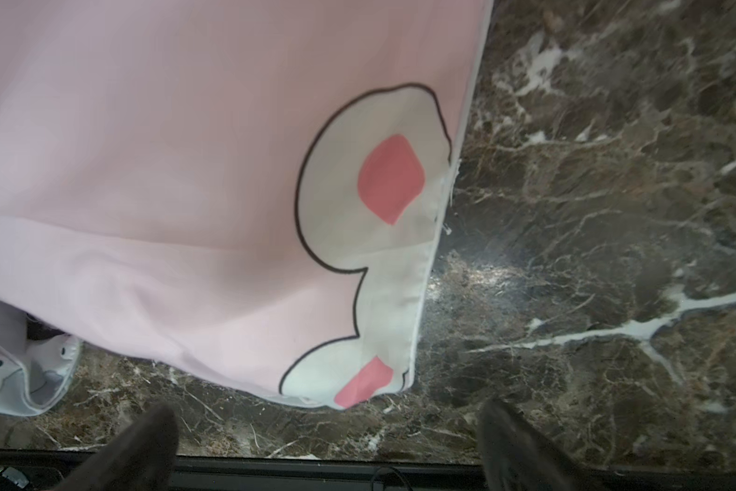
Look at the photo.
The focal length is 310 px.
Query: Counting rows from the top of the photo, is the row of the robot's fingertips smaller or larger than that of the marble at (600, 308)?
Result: Larger.
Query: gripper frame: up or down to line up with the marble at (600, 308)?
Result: Down.
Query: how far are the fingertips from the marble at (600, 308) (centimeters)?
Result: About 20cm.
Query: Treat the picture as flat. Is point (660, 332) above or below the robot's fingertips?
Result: Above.
